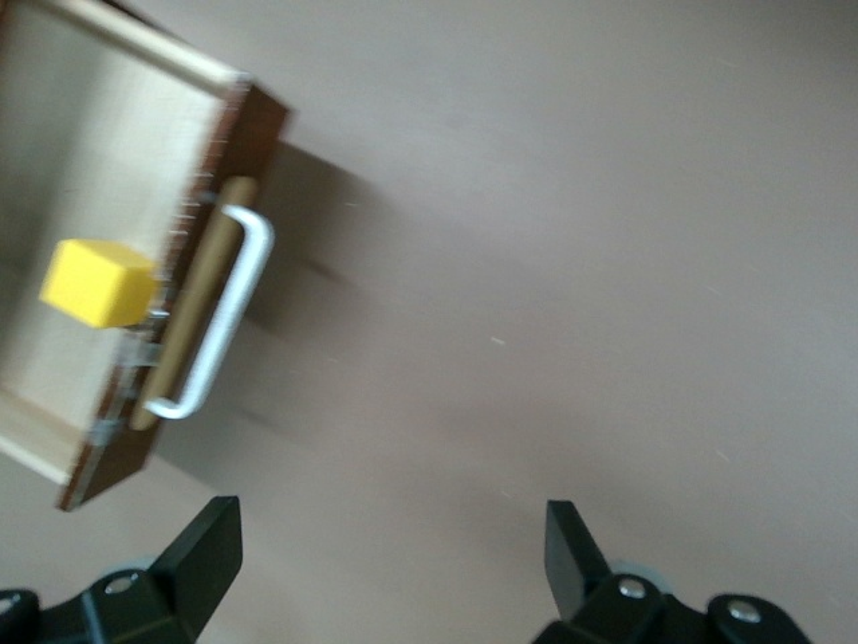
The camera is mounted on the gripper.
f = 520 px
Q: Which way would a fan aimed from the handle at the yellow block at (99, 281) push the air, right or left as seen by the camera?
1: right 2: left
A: 2
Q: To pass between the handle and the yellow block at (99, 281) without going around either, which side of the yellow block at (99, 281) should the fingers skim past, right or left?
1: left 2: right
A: 2
